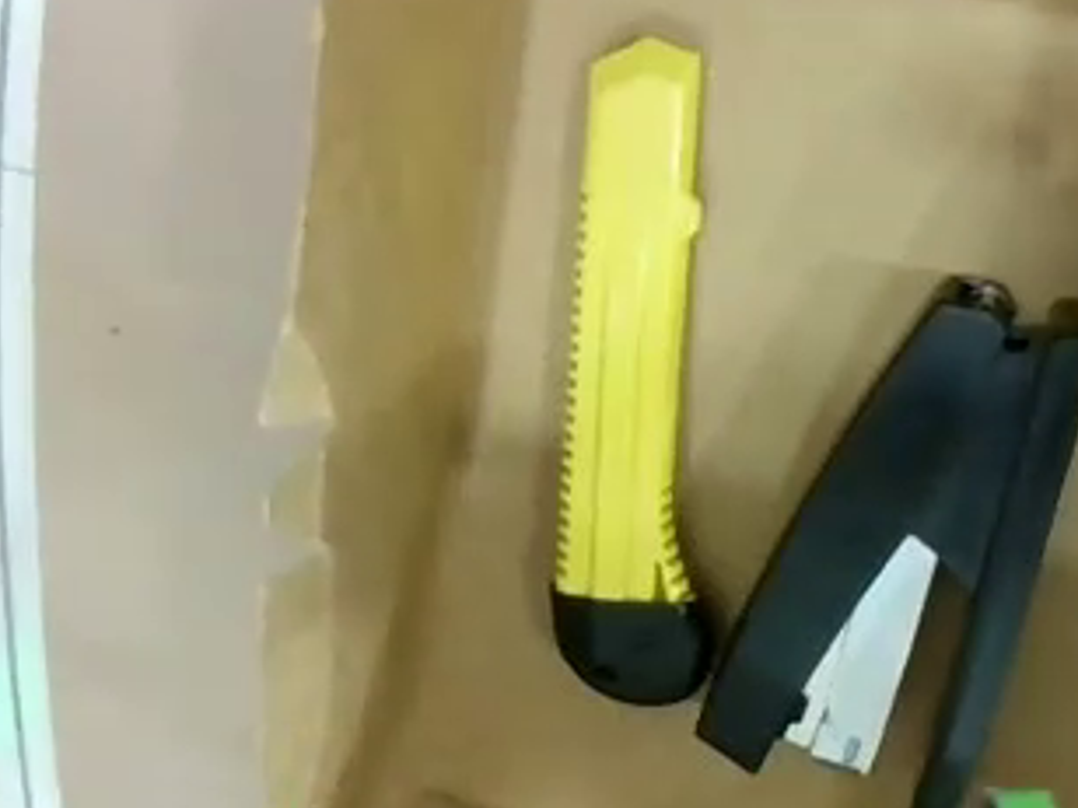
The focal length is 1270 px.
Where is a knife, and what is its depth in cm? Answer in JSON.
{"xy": [635, 362], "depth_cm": 26.2}
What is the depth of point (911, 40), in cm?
23.7
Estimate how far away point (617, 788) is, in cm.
31.4
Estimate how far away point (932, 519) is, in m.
0.242
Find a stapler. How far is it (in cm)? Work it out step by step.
Pixel: (915, 575)
Edge pixels: (807, 493), (1031, 591)
Apparent size = √((1031 - 807)² + (591 - 493)²) = 244 px
True size ≈ 4.9 cm
Distance = focal length × true size / apparent size = 1270 × 4.9 / 244 = 25.5 cm
